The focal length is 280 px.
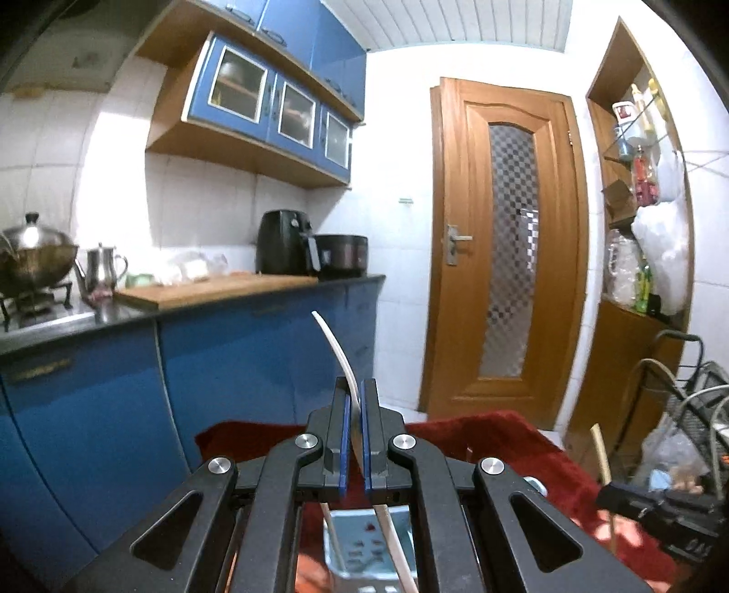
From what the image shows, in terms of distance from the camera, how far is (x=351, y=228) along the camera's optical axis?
62.72 inches

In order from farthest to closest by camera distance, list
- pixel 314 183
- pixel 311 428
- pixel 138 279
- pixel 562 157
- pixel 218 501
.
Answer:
1. pixel 314 183
2. pixel 562 157
3. pixel 138 279
4. pixel 311 428
5. pixel 218 501

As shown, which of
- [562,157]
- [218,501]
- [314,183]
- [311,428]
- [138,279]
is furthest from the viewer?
[314,183]

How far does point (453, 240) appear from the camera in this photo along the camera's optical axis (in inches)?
46.91

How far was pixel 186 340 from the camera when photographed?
542 millimetres

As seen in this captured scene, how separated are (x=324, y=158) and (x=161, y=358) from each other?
1.19 meters

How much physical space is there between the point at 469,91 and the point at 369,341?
1483 millimetres

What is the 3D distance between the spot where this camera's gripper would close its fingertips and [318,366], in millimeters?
986

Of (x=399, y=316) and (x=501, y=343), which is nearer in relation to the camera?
(x=501, y=343)

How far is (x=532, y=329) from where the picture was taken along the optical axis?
1.21 metres

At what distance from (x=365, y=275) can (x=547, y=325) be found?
100.0 centimetres

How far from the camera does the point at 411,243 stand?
147.4 cm

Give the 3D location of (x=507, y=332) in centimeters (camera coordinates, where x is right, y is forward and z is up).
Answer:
(73.3, 124.3, -9.8)

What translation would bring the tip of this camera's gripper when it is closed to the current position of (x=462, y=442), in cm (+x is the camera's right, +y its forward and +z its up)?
(17.5, 28.7, -18.4)

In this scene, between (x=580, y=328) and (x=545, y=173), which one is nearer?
(x=545, y=173)

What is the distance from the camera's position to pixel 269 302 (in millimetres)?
787

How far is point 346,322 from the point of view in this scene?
4.180 ft

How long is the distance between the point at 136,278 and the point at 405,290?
4.226 feet

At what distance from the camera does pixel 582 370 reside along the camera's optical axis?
110.3 centimetres

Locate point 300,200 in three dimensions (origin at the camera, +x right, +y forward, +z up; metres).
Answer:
(-0.355, 1.598, 0.680)

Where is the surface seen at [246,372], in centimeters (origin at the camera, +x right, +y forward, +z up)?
(-31.3, 73.1, -16.8)

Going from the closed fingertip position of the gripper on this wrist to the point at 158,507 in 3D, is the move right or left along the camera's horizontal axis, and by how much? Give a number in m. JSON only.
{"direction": "left", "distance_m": 0.049}

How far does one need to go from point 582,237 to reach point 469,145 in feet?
2.43

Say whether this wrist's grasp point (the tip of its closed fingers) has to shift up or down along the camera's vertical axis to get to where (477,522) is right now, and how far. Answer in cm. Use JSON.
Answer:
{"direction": "down", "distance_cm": 2.0}

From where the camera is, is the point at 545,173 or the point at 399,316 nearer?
the point at 545,173

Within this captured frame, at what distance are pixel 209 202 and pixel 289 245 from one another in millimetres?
423

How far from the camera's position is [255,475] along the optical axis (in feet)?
0.22
